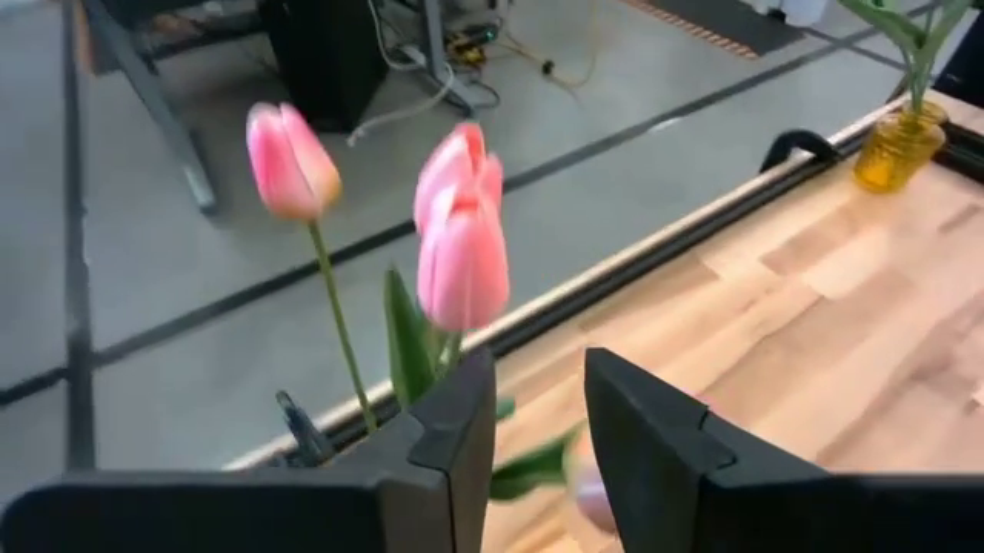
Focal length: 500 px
1. What depth does the camera see the pink tulip at pixel 299,183 at?
Measured from the camera, the pink tulip at pixel 299,183 is 20.1 centimetres away.
2. Looking at the picture, what's the actual width of the yellow vase at pixel 907,139?
The estimated width of the yellow vase at pixel 907,139 is 7.5 centimetres.
